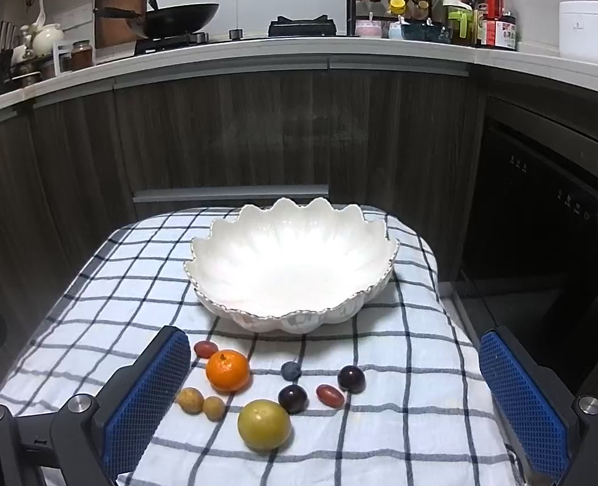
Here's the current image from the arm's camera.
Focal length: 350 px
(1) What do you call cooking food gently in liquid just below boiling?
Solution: Simmering
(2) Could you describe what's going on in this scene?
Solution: A white bowl with a wavy rim sits on a checked cloth, with an orange fruit, a yellow-green fruit and several smaller red, brown and dark ones in front of it. Behind it is a kitchen with dark cabinets and a pale counter holding a black pan and some jars and bottles. Two blue-padded gripper fingers reach in from the sides.
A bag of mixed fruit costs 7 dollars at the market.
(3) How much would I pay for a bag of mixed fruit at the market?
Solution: You would pay 7 dollars.
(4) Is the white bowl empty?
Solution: Yes, the white bowl is empty.
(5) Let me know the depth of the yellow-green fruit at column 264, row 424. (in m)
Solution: 0.271 m
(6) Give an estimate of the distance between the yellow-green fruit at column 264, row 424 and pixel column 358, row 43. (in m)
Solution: 0.777 m
